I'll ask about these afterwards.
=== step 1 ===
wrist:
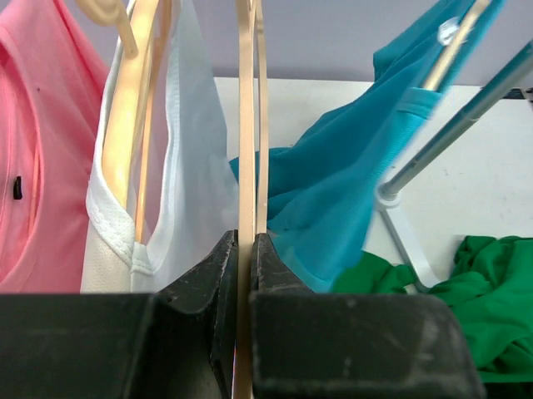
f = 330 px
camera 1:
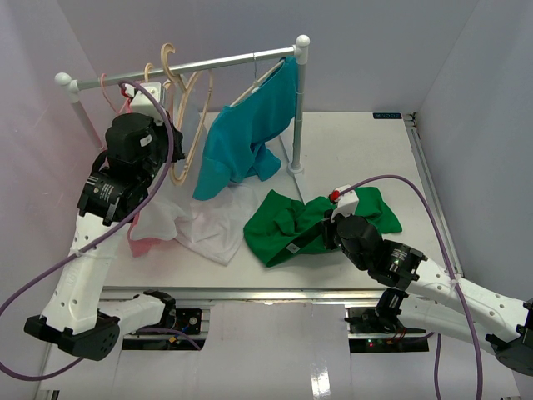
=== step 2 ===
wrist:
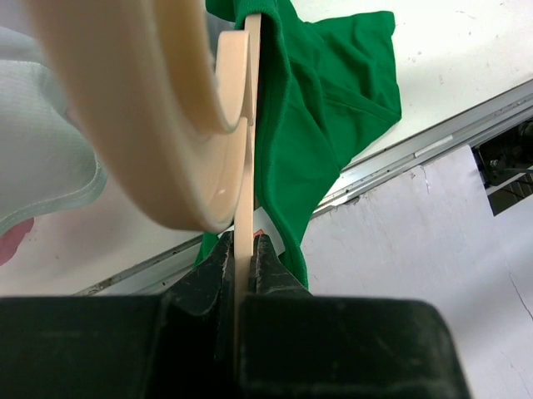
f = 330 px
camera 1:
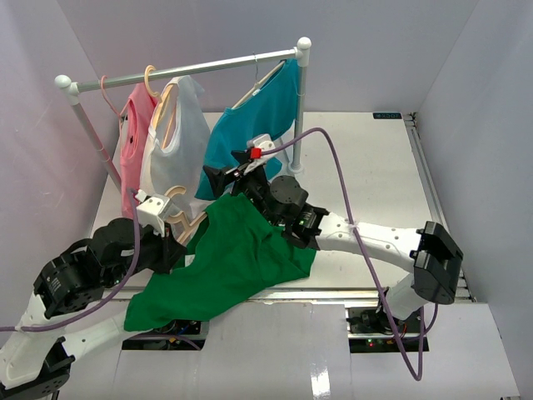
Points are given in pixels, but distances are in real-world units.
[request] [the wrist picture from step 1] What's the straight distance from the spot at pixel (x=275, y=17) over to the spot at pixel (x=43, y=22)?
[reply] The distance separating the spot at pixel (x=275, y=17) and the spot at pixel (x=43, y=22) is roughly 0.410 m.
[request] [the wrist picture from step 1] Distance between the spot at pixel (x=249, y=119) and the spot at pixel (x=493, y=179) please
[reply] The distance of the spot at pixel (x=249, y=119) from the spot at pixel (x=493, y=179) is about 0.708 m.
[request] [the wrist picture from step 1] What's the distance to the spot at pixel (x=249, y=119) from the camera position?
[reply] Measured from the camera, the spot at pixel (x=249, y=119) is 0.153 m away.
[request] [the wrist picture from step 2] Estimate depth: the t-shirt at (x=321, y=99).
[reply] The estimated depth of the t-shirt at (x=321, y=99) from the camera is 0.389 m.
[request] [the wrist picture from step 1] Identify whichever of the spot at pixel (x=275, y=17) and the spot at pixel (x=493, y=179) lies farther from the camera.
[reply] Out of the spot at pixel (x=275, y=17) and the spot at pixel (x=493, y=179), the one further from the camera is the spot at pixel (x=493, y=179).
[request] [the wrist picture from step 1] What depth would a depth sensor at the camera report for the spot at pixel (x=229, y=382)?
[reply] The estimated depth of the spot at pixel (x=229, y=382) from the camera is 0.095 m.
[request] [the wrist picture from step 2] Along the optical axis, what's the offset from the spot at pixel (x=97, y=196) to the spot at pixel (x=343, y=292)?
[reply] Relative to the camera, the spot at pixel (x=343, y=292) is deeper than the spot at pixel (x=97, y=196) by 0.238 m.
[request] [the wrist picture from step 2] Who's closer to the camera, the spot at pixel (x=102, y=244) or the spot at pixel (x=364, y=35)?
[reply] In the comparison between the spot at pixel (x=102, y=244) and the spot at pixel (x=364, y=35), the closer to the camera is the spot at pixel (x=102, y=244).
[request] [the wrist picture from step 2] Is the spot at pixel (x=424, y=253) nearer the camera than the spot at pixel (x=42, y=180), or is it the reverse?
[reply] Between the spot at pixel (x=424, y=253) and the spot at pixel (x=42, y=180), the one more in the foreground is the spot at pixel (x=42, y=180).
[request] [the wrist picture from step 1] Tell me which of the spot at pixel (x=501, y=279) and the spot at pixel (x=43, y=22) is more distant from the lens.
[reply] Between the spot at pixel (x=501, y=279) and the spot at pixel (x=43, y=22), the one lying at greater depth is the spot at pixel (x=501, y=279).
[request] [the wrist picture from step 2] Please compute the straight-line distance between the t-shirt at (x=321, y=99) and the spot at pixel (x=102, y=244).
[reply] The spot at pixel (x=102, y=244) lies at a distance from the t-shirt at (x=321, y=99) of about 0.309 m.
